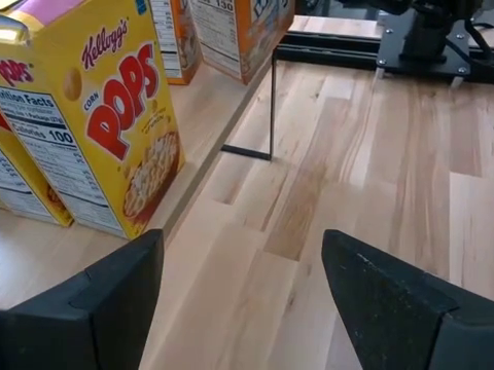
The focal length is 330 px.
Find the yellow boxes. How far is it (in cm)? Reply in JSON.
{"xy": [51, 135], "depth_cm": 13.7}
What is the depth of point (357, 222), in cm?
35.7
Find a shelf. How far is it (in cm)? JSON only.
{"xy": [41, 252], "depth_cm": 19.5}
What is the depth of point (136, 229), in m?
0.189
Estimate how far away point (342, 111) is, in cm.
48.3
